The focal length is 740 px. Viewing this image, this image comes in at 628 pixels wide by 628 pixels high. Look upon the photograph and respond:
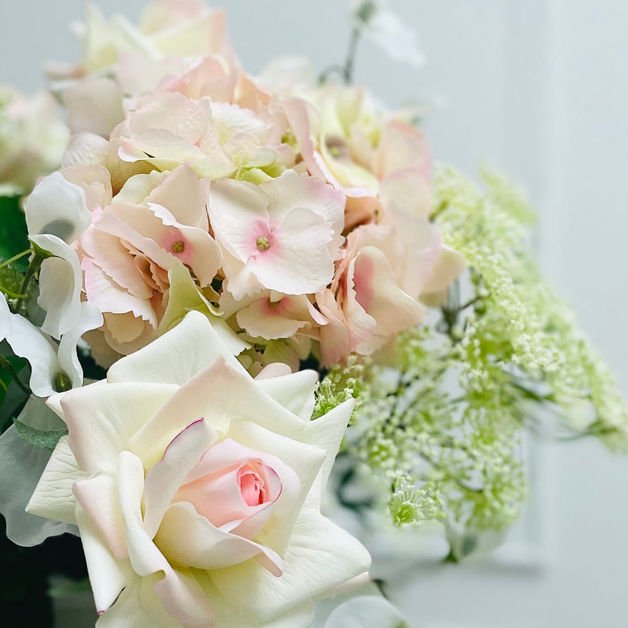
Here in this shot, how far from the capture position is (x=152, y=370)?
291 millimetres

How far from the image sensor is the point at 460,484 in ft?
1.42

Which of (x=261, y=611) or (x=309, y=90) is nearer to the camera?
(x=261, y=611)

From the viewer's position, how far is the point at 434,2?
0.88 metres

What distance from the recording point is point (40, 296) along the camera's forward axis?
31 cm

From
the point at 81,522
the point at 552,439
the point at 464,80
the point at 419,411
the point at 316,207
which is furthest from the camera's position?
the point at 464,80

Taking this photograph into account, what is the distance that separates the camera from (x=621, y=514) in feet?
2.87

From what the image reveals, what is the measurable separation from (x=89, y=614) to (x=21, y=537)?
23 cm

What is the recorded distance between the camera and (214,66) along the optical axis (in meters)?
0.41

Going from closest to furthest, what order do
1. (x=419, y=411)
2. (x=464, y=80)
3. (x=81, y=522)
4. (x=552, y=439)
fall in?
(x=81, y=522) < (x=419, y=411) < (x=552, y=439) < (x=464, y=80)

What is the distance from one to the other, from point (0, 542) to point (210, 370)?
279mm

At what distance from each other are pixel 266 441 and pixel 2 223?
267mm

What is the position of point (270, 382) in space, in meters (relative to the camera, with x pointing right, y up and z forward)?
(-0.02, -0.03, 0.30)

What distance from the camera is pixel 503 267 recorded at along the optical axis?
0.44 meters

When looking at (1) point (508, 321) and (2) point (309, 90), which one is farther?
(2) point (309, 90)

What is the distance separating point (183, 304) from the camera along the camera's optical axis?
13.6 inches

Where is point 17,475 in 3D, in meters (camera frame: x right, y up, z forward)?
(-0.12, -0.07, 0.31)

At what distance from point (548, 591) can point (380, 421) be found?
0.61 metres

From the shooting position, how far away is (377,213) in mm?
416

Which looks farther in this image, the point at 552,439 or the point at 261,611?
the point at 552,439

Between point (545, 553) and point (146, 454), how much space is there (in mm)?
730

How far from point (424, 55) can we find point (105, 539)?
30.1 inches

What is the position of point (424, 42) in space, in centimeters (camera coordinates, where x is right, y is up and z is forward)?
(13, 32, 89)
